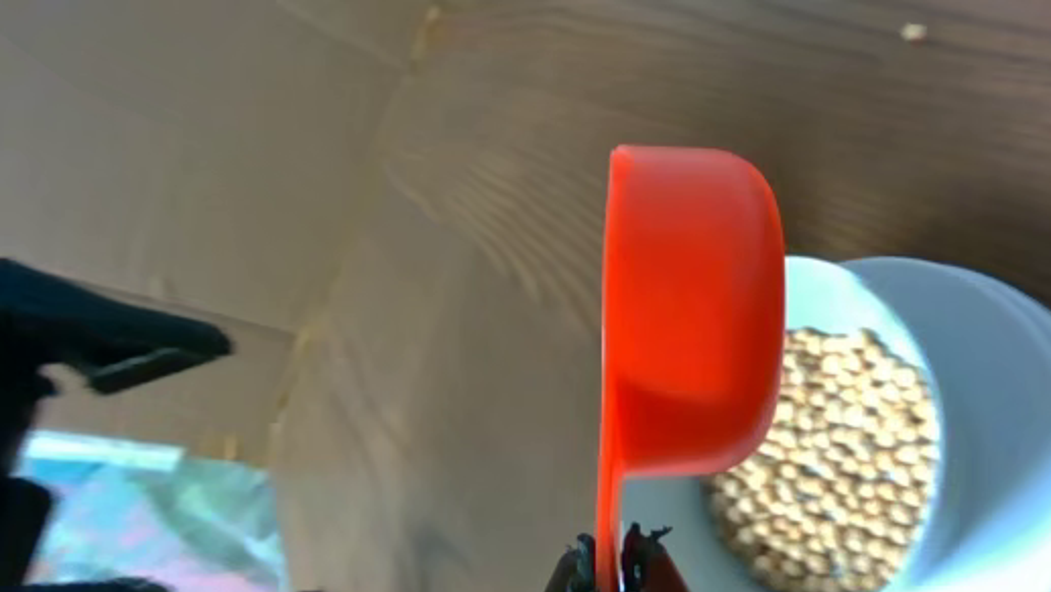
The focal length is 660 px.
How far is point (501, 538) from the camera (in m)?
0.436
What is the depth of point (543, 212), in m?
0.492
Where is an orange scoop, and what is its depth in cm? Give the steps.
Location: (694, 230)
Opposite edges: (602, 375), (777, 381)
Apparent span = √((777 − 602)² + (381 − 375)²) = 175 px
True span ≈ 2.9 cm
Depth = focal length × true span ÷ apparent span = 660 × 2.9 ÷ 175 = 10.9 cm
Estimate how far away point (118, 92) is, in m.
0.698
